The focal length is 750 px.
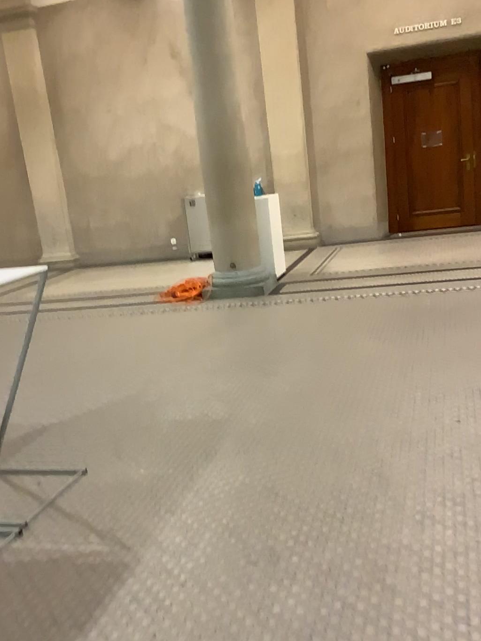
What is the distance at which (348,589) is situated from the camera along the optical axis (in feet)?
8.40

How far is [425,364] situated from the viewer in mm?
4918

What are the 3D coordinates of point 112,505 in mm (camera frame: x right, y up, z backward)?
(-588, -846, -3395)

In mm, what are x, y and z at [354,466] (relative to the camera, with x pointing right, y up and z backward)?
(541, -692, -3552)

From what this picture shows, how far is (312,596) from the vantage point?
2.54 meters

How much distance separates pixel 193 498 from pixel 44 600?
2.92 ft

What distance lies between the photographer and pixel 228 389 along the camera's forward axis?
192 inches

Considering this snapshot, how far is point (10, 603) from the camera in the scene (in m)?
2.68

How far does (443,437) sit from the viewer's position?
3.76m

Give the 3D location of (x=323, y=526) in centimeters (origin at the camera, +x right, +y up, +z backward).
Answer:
(33, -83, -301)

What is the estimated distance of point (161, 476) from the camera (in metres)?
3.67

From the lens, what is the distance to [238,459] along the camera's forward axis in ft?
12.4

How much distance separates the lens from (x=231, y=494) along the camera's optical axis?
133 inches
